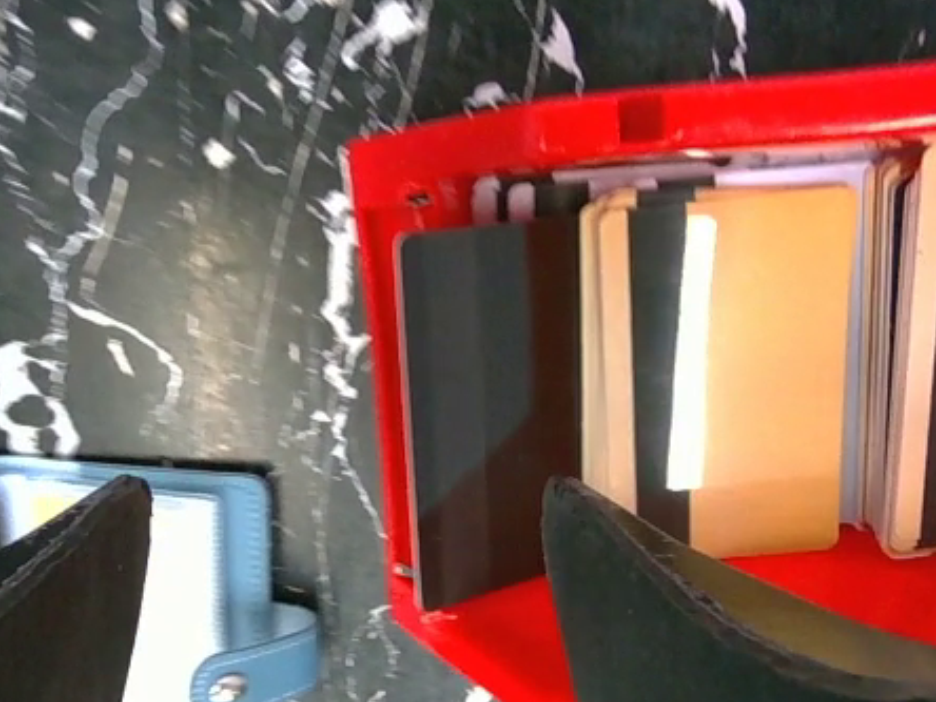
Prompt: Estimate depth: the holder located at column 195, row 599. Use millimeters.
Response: 243 mm.

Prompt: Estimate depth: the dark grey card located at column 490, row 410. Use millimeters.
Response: 184 mm.

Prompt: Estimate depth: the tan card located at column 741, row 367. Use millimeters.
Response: 188 mm.

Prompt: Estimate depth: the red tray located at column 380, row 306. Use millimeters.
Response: 188 mm.

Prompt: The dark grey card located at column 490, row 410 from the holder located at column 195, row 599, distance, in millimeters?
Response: 112 mm.

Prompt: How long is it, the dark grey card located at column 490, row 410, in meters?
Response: 0.084 m.

